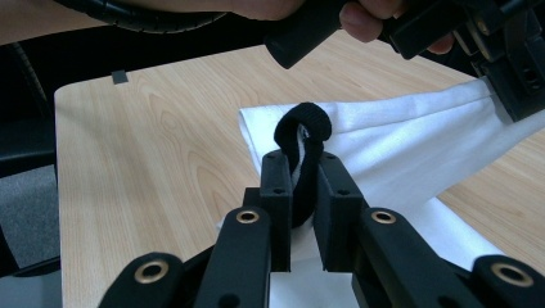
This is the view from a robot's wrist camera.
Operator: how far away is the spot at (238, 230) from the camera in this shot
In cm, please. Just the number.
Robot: 7
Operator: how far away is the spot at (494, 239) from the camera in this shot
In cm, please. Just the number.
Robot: 23
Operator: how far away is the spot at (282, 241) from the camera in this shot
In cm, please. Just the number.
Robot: 8
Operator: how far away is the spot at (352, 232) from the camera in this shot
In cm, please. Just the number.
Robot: 8
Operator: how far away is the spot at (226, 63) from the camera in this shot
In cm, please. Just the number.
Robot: 49
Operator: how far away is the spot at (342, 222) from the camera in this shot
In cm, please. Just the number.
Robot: 8
